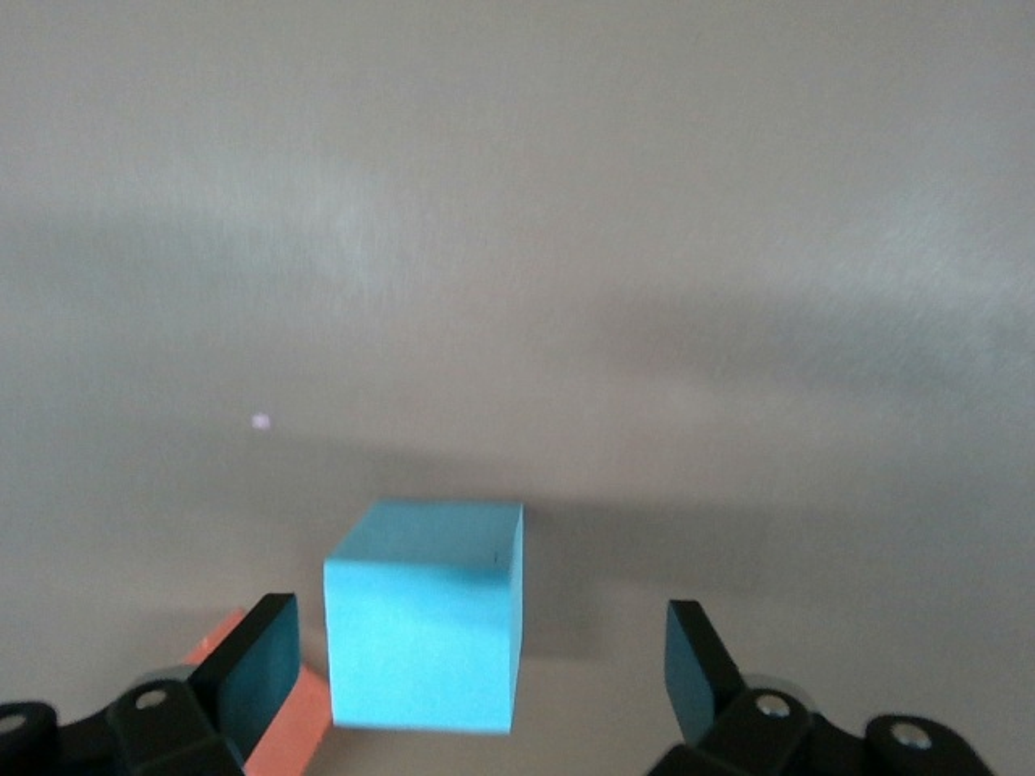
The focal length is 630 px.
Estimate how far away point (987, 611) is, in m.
0.25
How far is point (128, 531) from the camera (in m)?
0.27
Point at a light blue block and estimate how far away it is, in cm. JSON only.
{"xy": [426, 615], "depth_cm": 20.4}
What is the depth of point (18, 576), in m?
0.28
